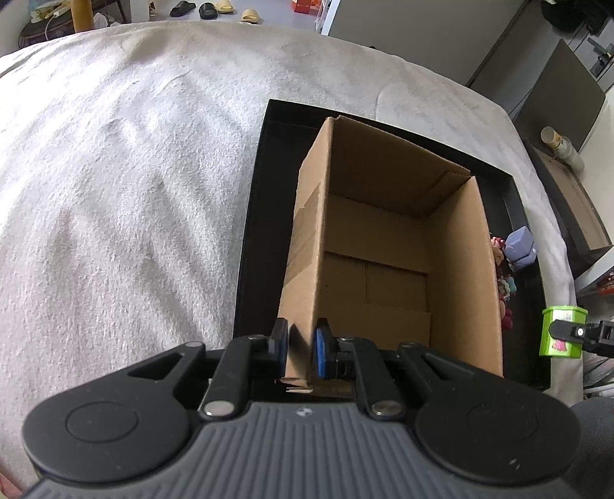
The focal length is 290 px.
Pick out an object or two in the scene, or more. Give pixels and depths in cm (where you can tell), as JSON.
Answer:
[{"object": "white fuzzy blanket", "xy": [127, 191], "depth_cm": 26.3}, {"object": "cup", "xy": [560, 146]}, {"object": "black tray", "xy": [253, 214]}, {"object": "open cardboard box", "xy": [388, 245], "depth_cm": 26.8}]

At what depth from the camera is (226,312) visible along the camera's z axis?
24.1 centimetres

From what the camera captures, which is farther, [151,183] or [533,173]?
[533,173]

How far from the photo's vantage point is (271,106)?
0.320m

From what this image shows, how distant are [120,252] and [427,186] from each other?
0.304m

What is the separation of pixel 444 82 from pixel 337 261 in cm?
62.0

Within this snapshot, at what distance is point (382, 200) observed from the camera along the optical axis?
0.276 metres

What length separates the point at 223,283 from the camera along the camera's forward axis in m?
0.249

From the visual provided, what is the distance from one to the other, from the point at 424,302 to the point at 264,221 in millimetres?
175

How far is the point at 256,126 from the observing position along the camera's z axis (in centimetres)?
34.2

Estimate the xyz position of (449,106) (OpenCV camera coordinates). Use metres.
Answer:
(0.319, -0.324, 0.499)

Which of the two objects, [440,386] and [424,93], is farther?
[424,93]

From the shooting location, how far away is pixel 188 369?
0.249 feet

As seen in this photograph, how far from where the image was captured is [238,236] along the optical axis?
0.269 meters

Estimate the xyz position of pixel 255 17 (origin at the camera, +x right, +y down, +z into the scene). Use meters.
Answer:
(-0.313, -1.550, 1.348)

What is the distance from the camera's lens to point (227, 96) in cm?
36.6

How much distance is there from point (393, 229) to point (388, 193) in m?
0.037

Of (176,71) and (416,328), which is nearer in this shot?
(416,328)
